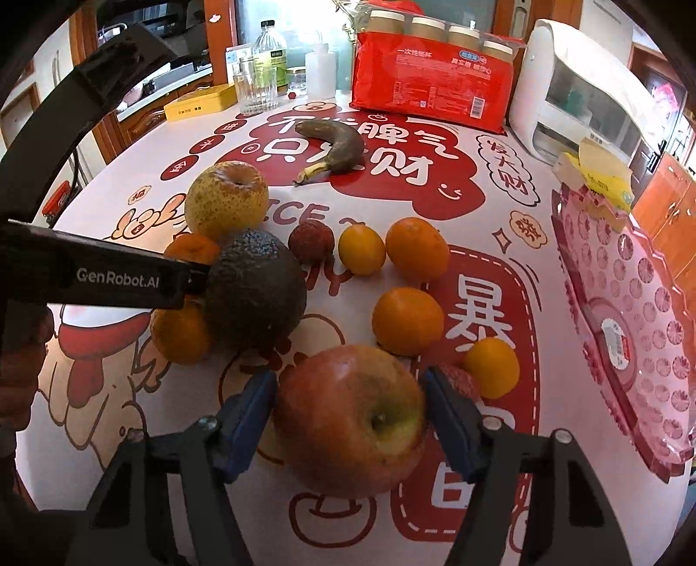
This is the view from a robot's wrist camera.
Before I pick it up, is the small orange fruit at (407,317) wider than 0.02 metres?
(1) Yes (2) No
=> (1) Yes
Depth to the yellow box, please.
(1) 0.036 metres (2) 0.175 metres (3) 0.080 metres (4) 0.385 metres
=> (4) 0.385 metres
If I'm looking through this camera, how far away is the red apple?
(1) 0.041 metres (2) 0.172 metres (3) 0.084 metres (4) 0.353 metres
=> (3) 0.084 metres
